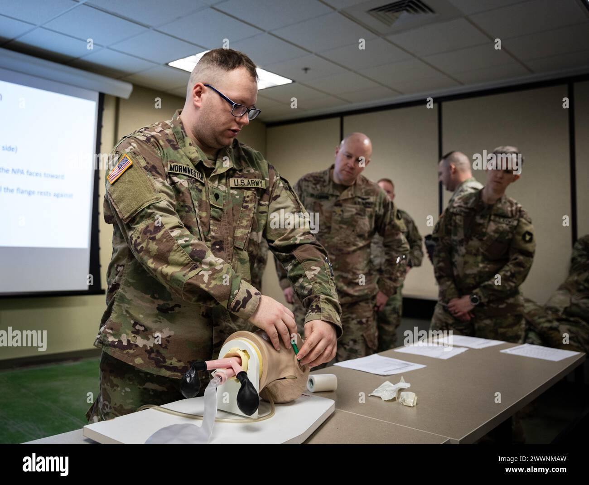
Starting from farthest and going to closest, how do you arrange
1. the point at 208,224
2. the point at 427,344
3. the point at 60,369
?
the point at 60,369, the point at 427,344, the point at 208,224

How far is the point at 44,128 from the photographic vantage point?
4.43 meters

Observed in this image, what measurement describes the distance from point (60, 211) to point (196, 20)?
2221 millimetres

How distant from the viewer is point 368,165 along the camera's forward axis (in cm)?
587

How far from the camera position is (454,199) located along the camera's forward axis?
329 centimetres

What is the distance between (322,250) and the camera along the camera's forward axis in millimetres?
1411

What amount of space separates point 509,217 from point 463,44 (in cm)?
178

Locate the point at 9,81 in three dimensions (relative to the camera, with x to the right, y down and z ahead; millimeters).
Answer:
(-2445, -1383, 4195)

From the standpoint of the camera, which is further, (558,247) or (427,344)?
(558,247)

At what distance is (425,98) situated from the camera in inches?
211

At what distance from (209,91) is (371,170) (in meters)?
4.67

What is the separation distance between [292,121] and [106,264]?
3094 millimetres

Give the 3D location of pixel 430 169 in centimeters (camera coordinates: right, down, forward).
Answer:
(149, -80, 535)

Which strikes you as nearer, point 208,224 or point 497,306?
point 208,224

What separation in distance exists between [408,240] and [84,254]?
124 inches

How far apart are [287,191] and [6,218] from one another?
3.66m

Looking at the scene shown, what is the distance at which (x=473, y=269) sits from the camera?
118 inches

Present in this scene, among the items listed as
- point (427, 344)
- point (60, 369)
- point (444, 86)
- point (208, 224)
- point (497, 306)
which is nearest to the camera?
point (208, 224)

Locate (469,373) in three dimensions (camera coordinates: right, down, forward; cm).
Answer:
(62, 46, 173)

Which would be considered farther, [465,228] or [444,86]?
[444,86]

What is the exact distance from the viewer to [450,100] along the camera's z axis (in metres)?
5.20

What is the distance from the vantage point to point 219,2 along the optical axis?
3.31m

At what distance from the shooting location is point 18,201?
14.0ft
